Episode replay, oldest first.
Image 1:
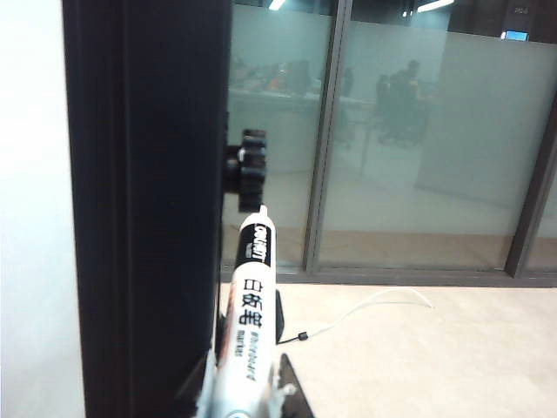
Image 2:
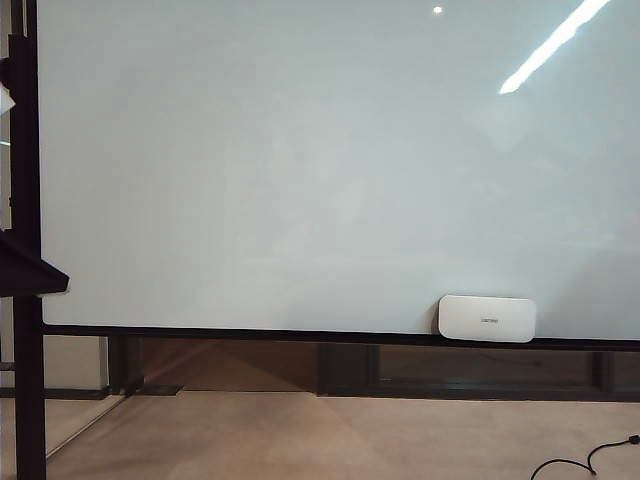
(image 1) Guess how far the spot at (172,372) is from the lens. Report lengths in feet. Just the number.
0.4

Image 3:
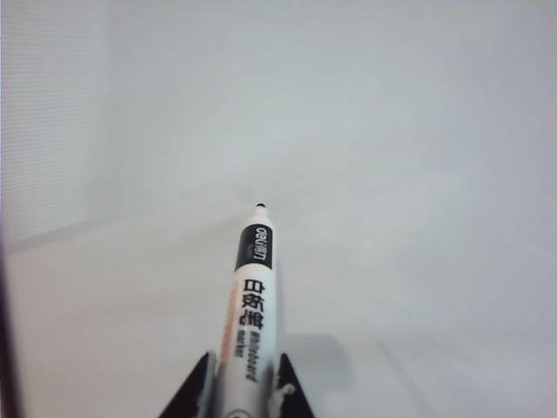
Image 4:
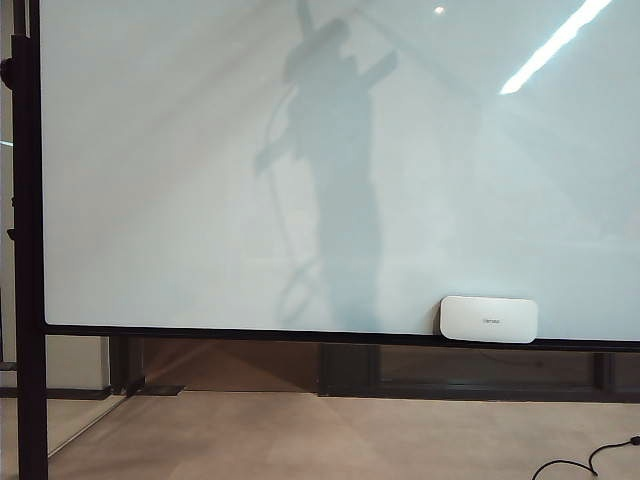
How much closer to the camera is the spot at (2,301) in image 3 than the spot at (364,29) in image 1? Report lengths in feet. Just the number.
3.7

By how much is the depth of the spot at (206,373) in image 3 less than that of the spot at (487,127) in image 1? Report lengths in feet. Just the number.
5.6

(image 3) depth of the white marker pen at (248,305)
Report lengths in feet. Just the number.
0.4

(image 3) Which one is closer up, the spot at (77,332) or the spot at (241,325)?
spot at (241,325)

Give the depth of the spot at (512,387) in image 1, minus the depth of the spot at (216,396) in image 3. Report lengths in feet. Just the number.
4.3

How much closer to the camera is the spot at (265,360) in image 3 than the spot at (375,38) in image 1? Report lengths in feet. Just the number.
5.0

